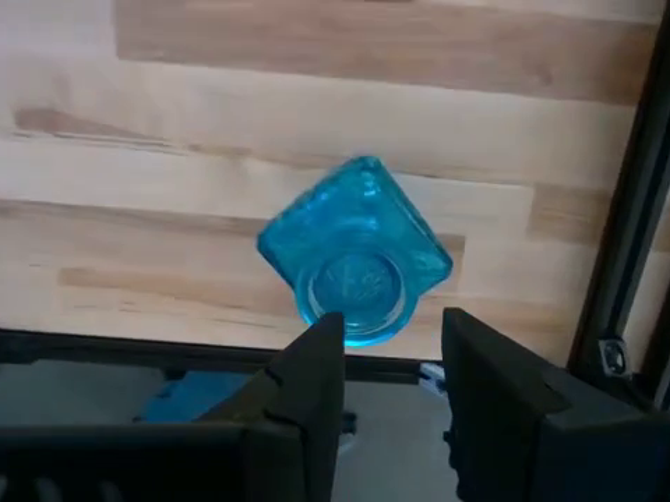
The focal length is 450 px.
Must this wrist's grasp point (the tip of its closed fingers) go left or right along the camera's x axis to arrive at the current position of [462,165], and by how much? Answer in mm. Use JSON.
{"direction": "right", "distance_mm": 65}

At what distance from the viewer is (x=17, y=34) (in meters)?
0.258

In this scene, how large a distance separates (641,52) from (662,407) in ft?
0.787

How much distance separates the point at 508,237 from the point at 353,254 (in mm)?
156

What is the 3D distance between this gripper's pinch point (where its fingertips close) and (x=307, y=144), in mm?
188

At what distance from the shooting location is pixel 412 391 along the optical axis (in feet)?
1.086

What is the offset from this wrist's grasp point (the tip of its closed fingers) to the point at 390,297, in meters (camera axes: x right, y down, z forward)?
(0.007, -0.001, 0.061)

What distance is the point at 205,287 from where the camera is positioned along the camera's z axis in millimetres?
308

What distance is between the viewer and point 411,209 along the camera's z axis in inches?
7.65

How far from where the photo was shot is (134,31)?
256mm

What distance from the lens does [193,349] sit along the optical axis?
0.322 meters

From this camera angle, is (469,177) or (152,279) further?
(152,279)

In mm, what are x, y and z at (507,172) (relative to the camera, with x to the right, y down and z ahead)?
(107, -49, 277)

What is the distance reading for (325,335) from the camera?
8.8 centimetres

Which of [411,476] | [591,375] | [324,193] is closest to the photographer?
[324,193]

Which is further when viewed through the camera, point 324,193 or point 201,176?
point 201,176

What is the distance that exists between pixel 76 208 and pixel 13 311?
94 mm

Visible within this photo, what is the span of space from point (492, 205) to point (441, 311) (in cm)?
8.0

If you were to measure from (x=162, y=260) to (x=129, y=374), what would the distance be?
9.4 centimetres

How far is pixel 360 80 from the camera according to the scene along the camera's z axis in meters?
0.261

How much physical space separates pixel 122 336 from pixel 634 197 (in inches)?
13.66

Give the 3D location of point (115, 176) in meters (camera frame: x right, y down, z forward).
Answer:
(-0.136, -0.046, 0.284)

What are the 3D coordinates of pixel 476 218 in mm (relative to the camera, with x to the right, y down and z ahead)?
(91, -21, 287)

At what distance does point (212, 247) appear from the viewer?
0.978 feet

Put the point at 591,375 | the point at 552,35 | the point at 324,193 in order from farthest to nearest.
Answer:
the point at 591,375 → the point at 552,35 → the point at 324,193

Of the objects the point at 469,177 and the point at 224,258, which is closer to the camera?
the point at 469,177

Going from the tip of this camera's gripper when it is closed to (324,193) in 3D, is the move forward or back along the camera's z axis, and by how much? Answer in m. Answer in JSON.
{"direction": "forward", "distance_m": 0.086}
